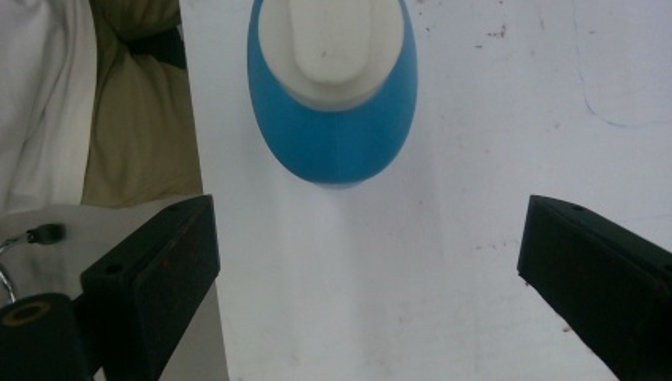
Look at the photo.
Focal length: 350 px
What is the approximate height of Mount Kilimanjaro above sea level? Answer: About 5,895 metres
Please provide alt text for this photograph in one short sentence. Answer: A blue object with a pale top sits on a white surface, with two black gripper fingers in the foreground.
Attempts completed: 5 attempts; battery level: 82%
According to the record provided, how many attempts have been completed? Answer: 5 attempts
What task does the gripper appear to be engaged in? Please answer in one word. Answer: Grasping
Is the counter at pixel x=444, y=302 set back farther from the camera than the blue bottle at pixel x=333, y=103? Answer: yes
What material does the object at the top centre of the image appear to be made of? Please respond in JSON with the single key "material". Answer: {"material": "plastic"}
